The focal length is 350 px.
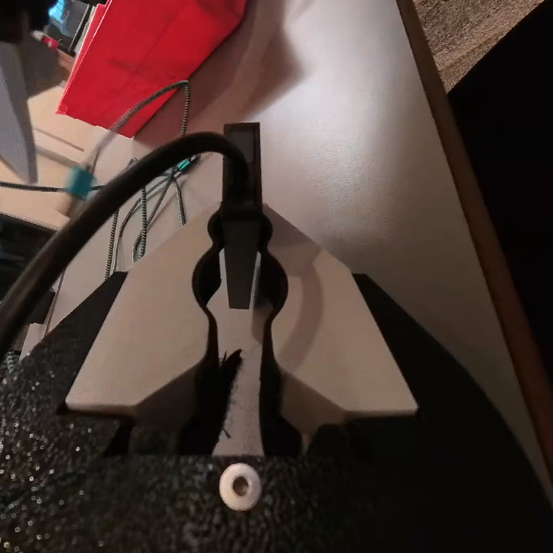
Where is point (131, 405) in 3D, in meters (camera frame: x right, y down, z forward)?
(-0.026, 0.023, 0.064)

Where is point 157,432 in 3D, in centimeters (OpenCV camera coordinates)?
(-2.0, 2.5, 6.0)

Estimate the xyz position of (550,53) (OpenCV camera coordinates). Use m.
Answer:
(0.176, -0.147, 0.239)

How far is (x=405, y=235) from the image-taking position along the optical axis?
0.454ft

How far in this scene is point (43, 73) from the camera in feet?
0.55

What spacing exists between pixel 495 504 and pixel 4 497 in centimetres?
7.1

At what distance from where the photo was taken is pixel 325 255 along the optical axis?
10.4 cm

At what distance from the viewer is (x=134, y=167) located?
0.07m

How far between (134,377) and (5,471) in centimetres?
2.3

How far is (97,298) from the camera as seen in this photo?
0.08m

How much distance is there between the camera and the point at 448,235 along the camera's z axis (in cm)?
12.7

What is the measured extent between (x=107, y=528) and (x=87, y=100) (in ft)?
1.58

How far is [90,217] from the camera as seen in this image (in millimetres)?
66

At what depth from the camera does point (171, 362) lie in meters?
0.07

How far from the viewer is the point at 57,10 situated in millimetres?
3896
